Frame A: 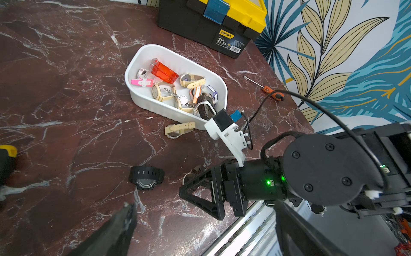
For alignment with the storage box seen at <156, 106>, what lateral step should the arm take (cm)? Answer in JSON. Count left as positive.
{"left_cm": 11.1}
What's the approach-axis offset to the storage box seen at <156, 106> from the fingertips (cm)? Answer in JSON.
{"answer_cm": 24.7}
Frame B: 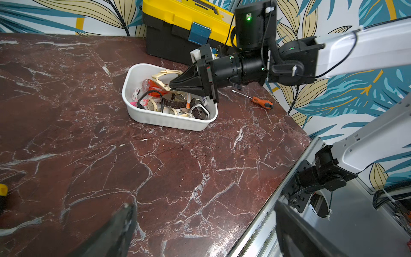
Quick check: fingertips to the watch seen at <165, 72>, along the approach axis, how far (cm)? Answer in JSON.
{"answer_cm": 32.1}
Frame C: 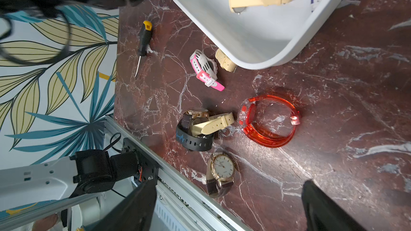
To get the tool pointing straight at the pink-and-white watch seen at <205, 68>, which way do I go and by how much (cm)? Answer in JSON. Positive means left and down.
{"left_cm": 3.5, "down_cm": -0.9}
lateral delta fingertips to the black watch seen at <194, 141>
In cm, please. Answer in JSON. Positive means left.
{"left_cm": 4.9}
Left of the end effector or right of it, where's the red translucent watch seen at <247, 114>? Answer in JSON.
{"answer": "right"}
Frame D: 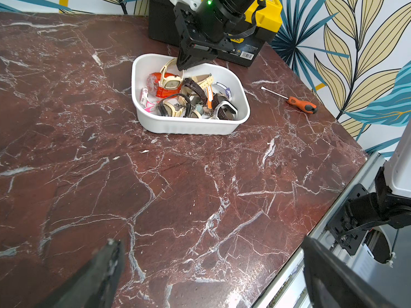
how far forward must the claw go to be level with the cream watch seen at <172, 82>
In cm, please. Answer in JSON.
{"answer_cm": 35.6}
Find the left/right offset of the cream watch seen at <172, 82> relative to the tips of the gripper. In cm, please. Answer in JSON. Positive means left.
{"left_cm": 8.8}
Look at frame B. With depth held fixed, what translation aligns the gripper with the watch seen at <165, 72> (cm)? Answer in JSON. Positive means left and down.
{"left_cm": 9.9, "down_cm": -4.0}
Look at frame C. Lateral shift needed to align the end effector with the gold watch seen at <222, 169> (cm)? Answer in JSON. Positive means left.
{"left_cm": 0.6}
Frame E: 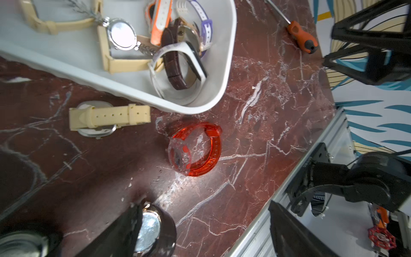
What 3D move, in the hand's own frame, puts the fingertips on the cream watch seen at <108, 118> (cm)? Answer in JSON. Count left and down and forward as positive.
{"left_cm": 8.3, "down_cm": -3.9, "forward_cm": 5.3}
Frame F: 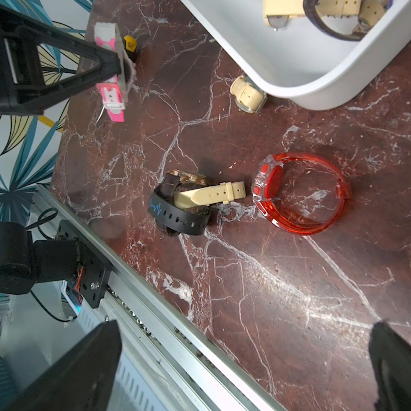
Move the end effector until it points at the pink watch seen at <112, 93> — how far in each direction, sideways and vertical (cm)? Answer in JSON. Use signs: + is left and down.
{"left_cm": 11.2, "down_cm": -5.6}
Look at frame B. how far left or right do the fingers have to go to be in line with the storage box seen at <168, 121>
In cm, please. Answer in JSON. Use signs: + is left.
{"left_cm": 9.4}
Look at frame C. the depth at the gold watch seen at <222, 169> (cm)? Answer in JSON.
{"answer_cm": 25.0}
